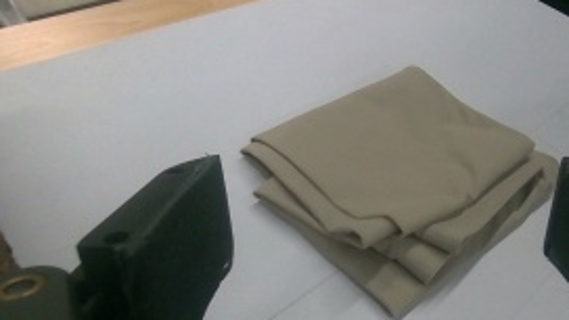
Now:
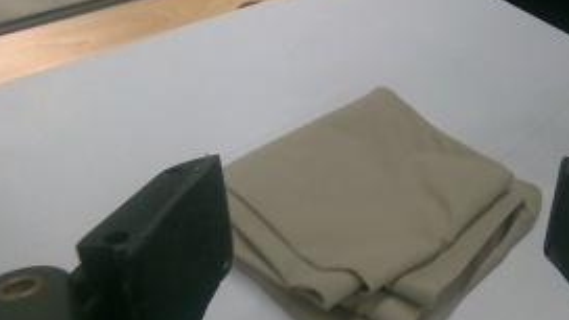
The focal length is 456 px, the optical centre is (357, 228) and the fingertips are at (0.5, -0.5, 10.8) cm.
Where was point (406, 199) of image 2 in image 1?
[434, 163]
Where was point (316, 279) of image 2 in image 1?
[354, 225]
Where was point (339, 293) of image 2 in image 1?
[376, 235]
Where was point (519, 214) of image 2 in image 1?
[538, 182]
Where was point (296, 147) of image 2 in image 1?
[333, 115]
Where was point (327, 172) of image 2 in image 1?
[362, 138]
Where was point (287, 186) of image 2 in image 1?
[325, 148]
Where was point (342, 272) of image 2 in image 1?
[377, 219]
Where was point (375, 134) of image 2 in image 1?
[406, 107]
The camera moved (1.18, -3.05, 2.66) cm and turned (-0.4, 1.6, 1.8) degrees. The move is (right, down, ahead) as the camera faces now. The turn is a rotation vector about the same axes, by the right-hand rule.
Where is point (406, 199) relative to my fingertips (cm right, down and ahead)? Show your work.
In image 1: (434, 163)
Lens distortion: small
With the camera's turn undone = (434, 163) rotated by (0.4, -1.6, -1.8) degrees = (419, 158)
Shift in y = 158 − 199 = -41 px
Pixels from centre = 158 − 228 = -70 px
Depth = (focal length × move down − pixels from centre × move ahead) ÷ shift = (456 × (-3.05) − (-70) × 2.66) ÷ (-41) = (-1390.8 − (-186.2)) ÷ (-41) = -1204.6 ÷ (-41) = 29.4 cm
Right of the camera = (x − centre x) × depth ÷ focal length = (406 − 357) × 29.4 ÷ 456 = 3.2 cm
Down from the camera = (y − centre y) × depth ÷ focal length = (199 − 228) × 29.4 ÷ 456 = -1.9 cm
Offset = (right, down, depth) − fingertips = (3.2, -1.9, 29.4) − (0.5, -0.5, 10.8) = (2.7, -1.4, 18.6) cm
Between the fingers? no
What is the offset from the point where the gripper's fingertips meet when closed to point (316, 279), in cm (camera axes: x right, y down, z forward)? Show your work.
In image 1: (354, 225)
Lens distortion: small
With the camera's turn undone = (354, 225) rotated by (0.4, -1.6, -1.8) degrees = (341, 222)
Shift in y = 222 − 279 = -57 px
Pixels from centre = 222 − 228 = -6 px
Depth = (focal length × move down − pixels from centre × move ahead) ÷ shift = (456 × (-3.05) − (-6) × 2.66) ÷ (-57) = (-1390.8 − (-15.96)) ÷ (-57) = -1374.84 ÷ (-57) = 24.1 cm
Right of the camera = (x − centre x) × depth ÷ focal length = (316 − 357) × 24.1 ÷ 456 = -2.2 cm
Down from the camera = (y − centre y) × depth ÷ focal length = (279 − 228) × 24.1 ÷ 456 = 2.7 cm
Offset = (right, down, depth) − fingertips = (-2.2, 2.7, 24.1) − (0.5, -0.5, 10.8) = (-2.7, 3.2, 13.3) cm
Between the fingers? no
